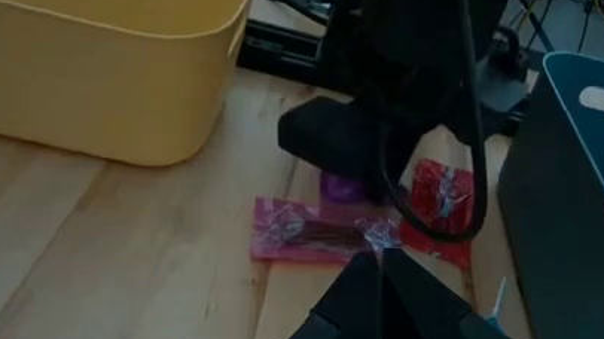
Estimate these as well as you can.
### Which way in the image should the pale pink packet @ [305, 232] be dragged so it ends up nearer the red packet @ [441, 197], left or right?
right

### Looking at this photo's reflection in a mirror, which side of the picture is the red packet @ [441, 197] on, right or left?
left

